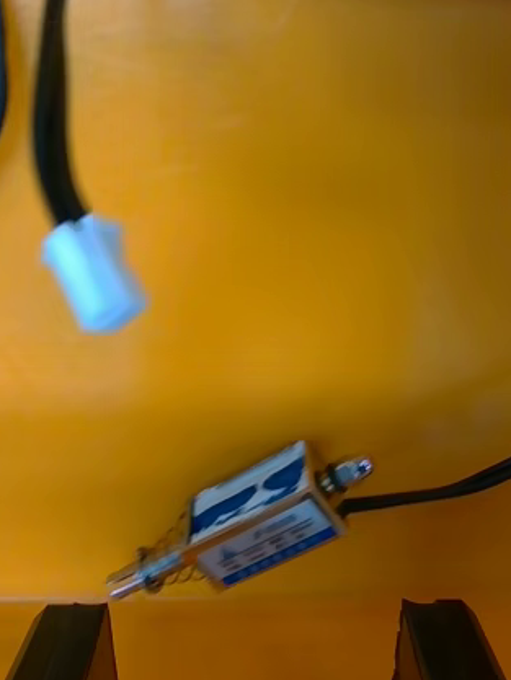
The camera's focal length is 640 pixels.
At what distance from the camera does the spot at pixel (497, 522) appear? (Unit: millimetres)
About 139 mm.
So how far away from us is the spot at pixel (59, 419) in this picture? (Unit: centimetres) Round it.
Close to 12 cm.
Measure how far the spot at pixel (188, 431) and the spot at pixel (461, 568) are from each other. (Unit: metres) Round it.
Just about 0.07 m.
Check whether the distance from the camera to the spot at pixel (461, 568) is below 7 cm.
No
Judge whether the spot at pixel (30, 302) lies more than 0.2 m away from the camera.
No
